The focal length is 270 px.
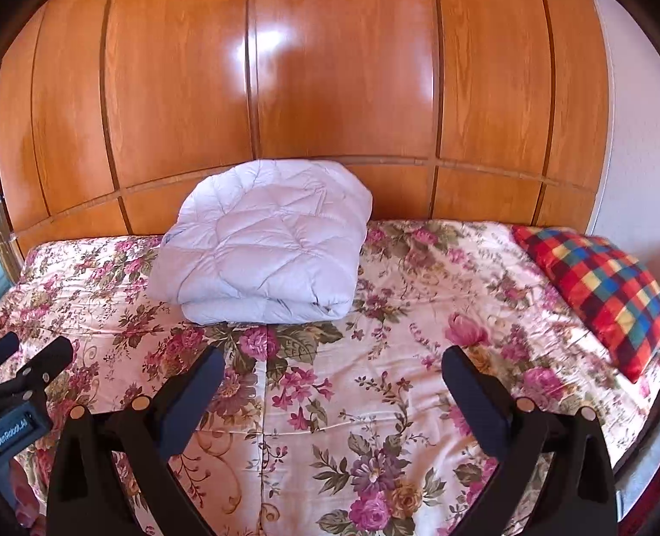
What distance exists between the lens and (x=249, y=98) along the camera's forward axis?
1.503 feet

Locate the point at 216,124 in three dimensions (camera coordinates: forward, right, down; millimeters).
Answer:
(481, -244, -314)

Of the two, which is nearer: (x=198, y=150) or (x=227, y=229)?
(x=227, y=229)

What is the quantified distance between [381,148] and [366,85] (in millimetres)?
148

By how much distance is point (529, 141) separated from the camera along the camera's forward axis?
0.508m

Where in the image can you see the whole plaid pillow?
(603, 288)

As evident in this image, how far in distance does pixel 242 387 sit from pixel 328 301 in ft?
0.433

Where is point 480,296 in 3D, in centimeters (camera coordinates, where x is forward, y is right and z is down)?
(36.8, 23.5, 4.4)

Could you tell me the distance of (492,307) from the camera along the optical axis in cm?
34.6

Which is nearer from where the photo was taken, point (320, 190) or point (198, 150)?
point (320, 190)

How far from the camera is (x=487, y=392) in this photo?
0.231 ft

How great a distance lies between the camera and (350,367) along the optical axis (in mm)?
276

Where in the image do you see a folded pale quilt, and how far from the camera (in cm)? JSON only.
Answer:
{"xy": [263, 254], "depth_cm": 29.0}

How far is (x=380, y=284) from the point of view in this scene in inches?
15.50

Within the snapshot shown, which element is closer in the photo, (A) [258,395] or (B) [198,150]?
(A) [258,395]

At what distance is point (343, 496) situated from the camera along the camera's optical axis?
0.155 m

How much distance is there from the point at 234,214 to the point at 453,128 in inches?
20.13

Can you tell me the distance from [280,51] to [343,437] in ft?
2.100

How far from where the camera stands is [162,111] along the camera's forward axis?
44.0 centimetres
